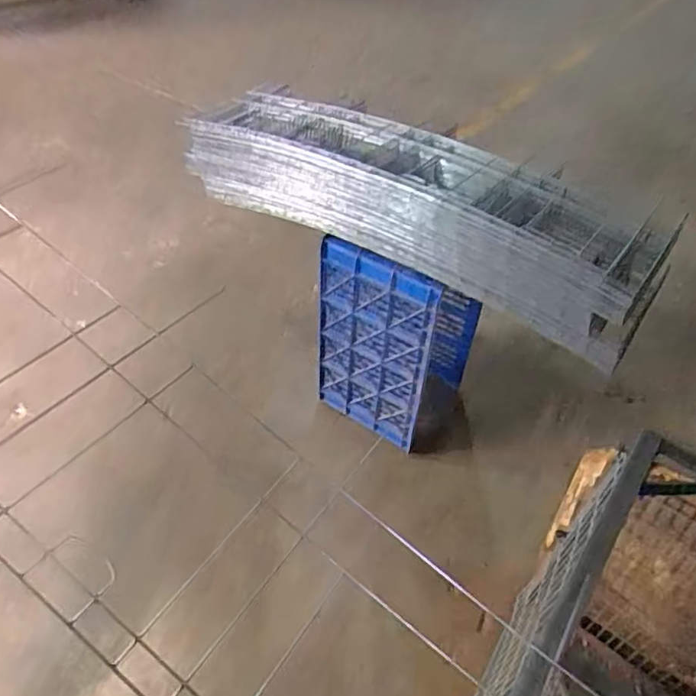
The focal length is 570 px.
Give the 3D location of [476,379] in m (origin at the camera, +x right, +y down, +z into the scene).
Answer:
(0.396, 0.096, 1.745)

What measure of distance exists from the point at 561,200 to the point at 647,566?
2.546ft

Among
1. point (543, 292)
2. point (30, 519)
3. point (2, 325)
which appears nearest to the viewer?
point (543, 292)

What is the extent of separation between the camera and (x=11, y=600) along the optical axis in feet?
4.517

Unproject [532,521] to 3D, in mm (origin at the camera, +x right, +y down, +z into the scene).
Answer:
(496, 465, 1512)

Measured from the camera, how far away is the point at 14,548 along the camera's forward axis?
143.2 centimetres

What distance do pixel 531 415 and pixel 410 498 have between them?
1.437ft

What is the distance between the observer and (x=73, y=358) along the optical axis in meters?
1.741

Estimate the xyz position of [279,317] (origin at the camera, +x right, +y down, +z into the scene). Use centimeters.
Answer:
(-26.0, -11.6, 215.1)

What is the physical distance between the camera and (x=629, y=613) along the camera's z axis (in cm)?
124.0

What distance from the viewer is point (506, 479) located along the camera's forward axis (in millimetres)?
1609

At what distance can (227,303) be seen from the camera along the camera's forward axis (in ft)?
7.026

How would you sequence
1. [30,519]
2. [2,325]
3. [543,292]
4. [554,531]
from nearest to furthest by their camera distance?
[543,292]
[554,531]
[30,519]
[2,325]

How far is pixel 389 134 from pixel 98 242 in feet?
5.146

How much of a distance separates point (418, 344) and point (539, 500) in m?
0.558

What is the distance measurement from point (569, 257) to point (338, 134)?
736 mm

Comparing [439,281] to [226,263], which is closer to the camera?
[439,281]

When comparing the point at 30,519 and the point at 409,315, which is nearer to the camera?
the point at 409,315

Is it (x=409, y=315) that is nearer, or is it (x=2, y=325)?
(x=409, y=315)

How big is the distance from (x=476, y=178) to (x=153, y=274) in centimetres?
152.6

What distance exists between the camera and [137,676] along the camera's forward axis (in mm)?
1242

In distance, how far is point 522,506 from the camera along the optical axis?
5.070 feet

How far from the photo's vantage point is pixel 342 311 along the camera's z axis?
1534 millimetres
